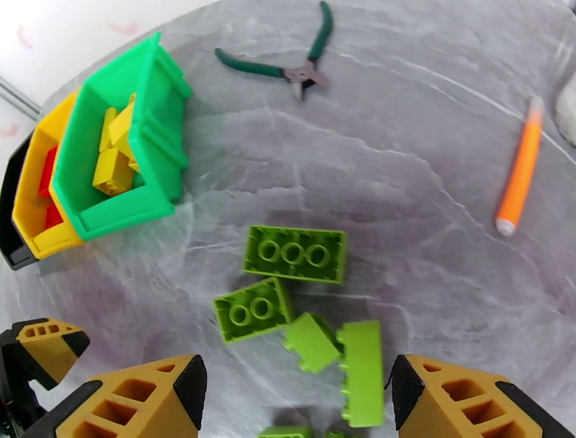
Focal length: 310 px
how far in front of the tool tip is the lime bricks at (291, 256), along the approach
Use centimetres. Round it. 10
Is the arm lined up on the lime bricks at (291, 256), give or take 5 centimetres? yes
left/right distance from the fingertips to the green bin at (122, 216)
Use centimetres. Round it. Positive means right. -15
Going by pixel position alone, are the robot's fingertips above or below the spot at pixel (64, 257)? below
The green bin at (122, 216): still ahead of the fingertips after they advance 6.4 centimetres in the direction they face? yes
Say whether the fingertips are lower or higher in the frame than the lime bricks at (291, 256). lower
